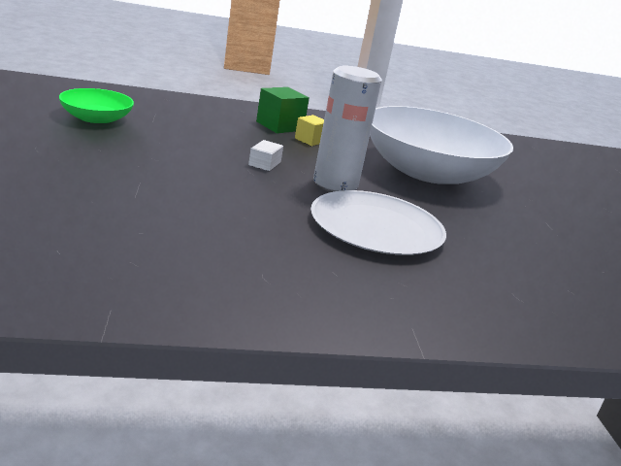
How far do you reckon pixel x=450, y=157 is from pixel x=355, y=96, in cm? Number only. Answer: 14.4
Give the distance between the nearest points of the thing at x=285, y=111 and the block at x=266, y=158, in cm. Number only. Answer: 10.1
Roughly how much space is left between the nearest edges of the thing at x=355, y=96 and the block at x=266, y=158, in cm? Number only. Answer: 5.0
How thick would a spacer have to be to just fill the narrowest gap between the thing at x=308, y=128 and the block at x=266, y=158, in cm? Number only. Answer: 8.6
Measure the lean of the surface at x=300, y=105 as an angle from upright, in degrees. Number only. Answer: 0
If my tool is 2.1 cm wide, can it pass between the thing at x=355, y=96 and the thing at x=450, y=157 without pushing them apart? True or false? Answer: True.
